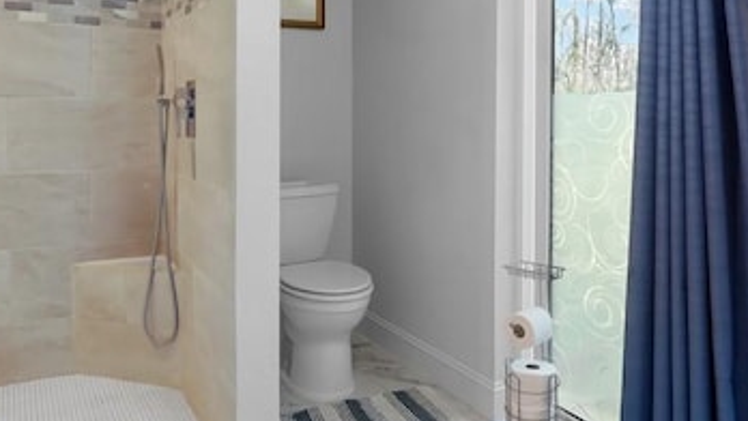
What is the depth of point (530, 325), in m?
2.12
